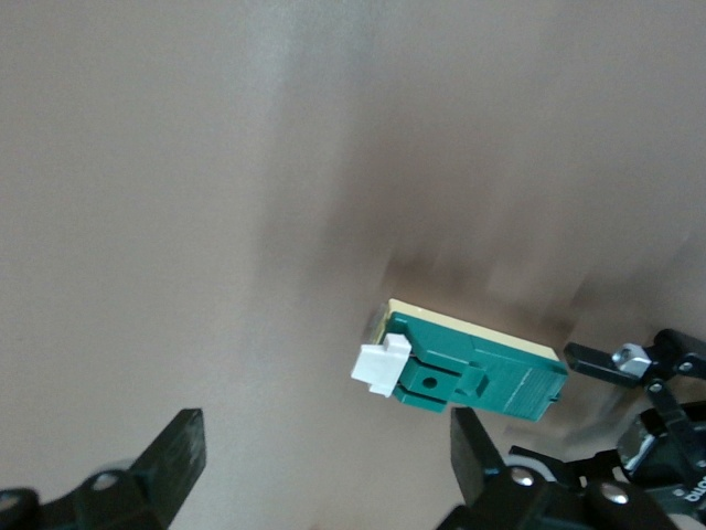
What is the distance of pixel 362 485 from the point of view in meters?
0.353

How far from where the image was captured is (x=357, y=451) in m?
0.336

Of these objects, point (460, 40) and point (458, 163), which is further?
point (458, 163)

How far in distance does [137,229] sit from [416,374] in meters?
0.190

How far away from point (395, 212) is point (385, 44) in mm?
89

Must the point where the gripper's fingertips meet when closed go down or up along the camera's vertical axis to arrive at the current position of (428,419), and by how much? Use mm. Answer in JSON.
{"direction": "down", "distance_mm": 54}

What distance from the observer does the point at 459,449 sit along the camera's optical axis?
0.135 m

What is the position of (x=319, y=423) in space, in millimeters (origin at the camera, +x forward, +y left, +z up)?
(324, 28, -119)

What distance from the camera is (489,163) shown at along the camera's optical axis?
0.786ft

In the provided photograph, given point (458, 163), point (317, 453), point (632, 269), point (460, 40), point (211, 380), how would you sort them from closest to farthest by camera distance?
point (460, 40) < point (458, 163) < point (632, 269) < point (211, 380) < point (317, 453)

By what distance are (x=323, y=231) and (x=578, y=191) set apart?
5.91 inches

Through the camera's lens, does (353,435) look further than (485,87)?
Yes

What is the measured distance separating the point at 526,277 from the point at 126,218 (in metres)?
0.250

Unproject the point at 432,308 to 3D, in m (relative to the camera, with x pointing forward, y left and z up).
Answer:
(0.279, -0.050, -0.027)

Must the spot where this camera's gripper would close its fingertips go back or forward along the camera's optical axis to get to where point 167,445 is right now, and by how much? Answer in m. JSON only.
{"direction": "back", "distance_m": 0.041}

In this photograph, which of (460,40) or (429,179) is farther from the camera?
(429,179)

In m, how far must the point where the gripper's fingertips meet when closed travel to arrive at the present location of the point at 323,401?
0.156

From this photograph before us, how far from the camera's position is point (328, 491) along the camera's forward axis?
1.171ft

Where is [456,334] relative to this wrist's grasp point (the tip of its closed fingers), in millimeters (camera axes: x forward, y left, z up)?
(100, -73, 18)

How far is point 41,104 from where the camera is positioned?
0.760ft

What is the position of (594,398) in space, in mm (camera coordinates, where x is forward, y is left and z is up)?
(308, -173, -95)

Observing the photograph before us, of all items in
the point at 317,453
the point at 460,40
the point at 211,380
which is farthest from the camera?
the point at 317,453

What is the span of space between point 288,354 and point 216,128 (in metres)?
0.154

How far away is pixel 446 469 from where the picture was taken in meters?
0.342

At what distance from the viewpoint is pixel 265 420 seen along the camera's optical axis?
324 millimetres

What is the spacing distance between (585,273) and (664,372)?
7.0 centimetres

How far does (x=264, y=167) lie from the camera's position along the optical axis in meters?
0.243
